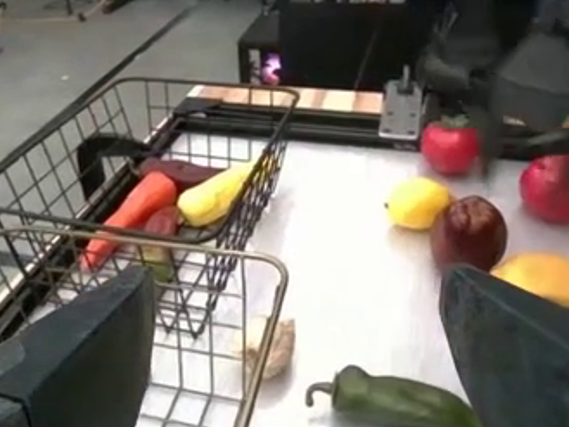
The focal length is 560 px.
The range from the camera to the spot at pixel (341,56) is 196 cm.
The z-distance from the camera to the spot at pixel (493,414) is 9 cm.
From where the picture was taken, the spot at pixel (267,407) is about 42 cm away.
